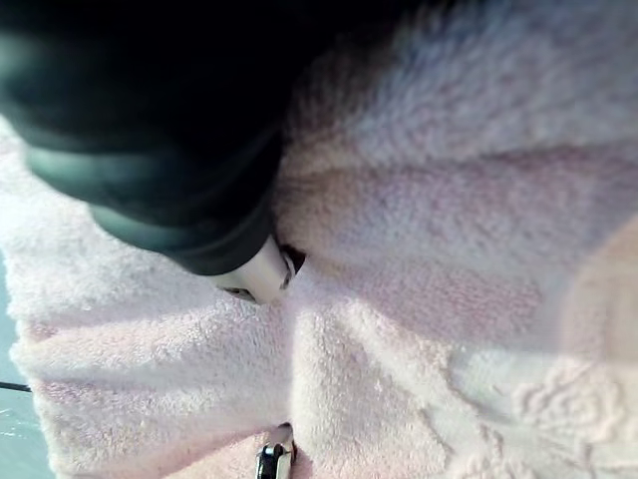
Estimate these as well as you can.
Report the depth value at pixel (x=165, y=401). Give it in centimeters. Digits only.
13.3

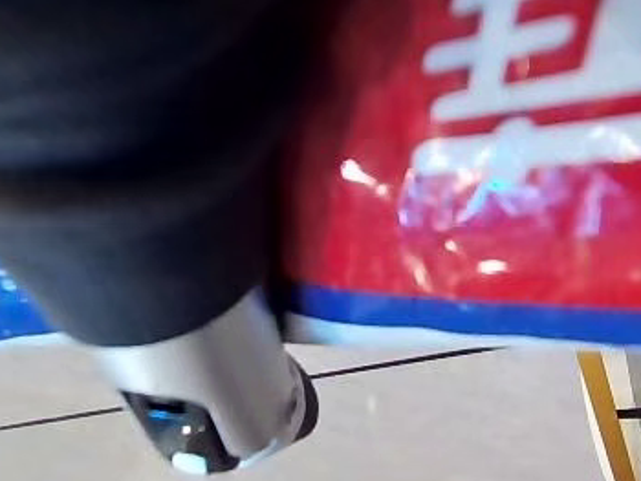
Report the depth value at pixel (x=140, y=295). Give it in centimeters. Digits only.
7.8

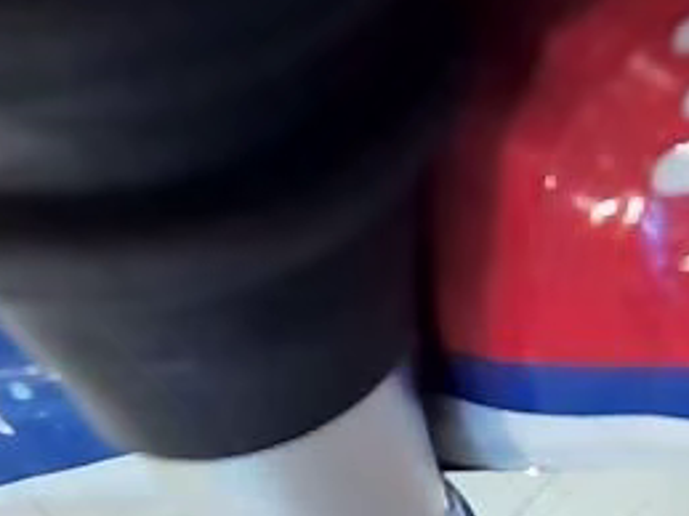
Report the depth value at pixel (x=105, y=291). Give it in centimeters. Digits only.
7.9

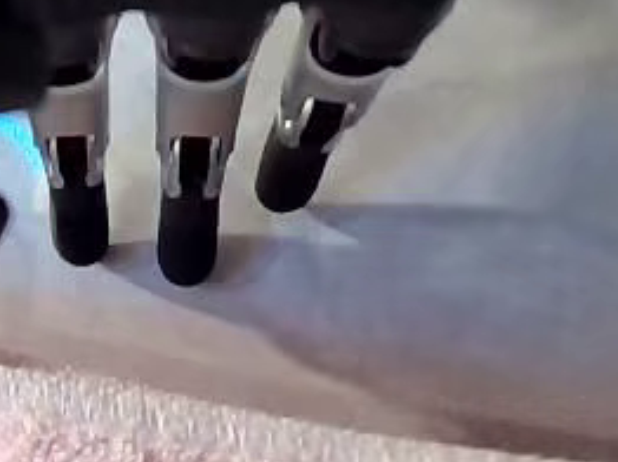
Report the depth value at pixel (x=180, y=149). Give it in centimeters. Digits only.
17.0

